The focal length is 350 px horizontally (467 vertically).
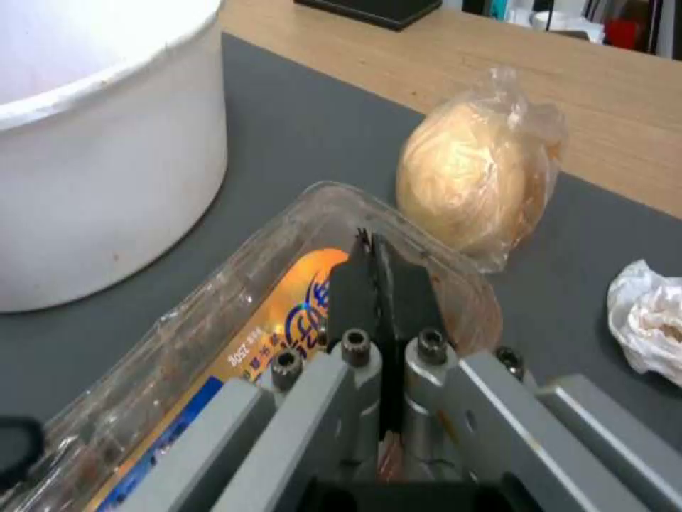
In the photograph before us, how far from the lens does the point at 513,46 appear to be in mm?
410

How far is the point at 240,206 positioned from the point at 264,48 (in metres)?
0.239

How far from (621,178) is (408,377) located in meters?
0.260

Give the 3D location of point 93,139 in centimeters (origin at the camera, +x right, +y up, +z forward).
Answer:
(-11.1, 3.8, 15.4)

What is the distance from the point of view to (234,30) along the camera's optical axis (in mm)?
465

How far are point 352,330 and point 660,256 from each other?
0.221 meters

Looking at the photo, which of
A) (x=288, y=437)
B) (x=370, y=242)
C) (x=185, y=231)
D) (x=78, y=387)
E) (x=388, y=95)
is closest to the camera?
(x=288, y=437)

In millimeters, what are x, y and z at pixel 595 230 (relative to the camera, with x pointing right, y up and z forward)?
(164, 10, 220)

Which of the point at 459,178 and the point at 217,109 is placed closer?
the point at 459,178

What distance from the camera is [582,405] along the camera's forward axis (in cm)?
7.2

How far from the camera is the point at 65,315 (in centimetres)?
19.5

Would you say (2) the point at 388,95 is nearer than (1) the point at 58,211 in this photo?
No

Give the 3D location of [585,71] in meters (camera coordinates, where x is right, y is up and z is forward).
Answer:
(0.260, 0.143, 0.364)

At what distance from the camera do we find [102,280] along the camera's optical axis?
0.197 m

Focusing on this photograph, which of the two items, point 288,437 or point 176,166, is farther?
point 176,166

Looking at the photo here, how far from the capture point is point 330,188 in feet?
0.816

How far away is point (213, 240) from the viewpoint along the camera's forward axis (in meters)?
0.228

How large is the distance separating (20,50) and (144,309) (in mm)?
208

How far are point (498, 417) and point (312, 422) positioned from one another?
1.46 inches

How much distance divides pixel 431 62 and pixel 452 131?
0.759 feet

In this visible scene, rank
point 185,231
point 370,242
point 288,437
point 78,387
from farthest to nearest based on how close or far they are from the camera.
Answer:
1. point 185,231
2. point 78,387
3. point 370,242
4. point 288,437

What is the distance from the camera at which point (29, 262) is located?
16.8cm

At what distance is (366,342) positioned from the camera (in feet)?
0.304
